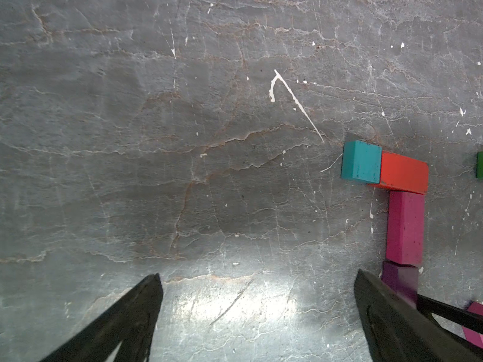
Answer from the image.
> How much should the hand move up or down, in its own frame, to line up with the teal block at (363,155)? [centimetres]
2.4 centimetres up
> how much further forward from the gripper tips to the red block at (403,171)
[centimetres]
10.2 centimetres
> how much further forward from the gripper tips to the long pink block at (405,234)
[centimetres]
7.7 centimetres
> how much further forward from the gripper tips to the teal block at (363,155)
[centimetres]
9.6 centimetres
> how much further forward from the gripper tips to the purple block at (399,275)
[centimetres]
6.0 centimetres
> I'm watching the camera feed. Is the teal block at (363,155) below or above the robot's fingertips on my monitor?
above
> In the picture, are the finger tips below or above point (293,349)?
above
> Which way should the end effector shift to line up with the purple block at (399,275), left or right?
right
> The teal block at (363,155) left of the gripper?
no
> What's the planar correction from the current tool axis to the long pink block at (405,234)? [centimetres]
13.2 centimetres right and 4.0 centimetres down
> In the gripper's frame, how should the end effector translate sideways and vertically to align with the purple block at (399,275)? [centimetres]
12.5 centimetres right and 7.0 centimetres down
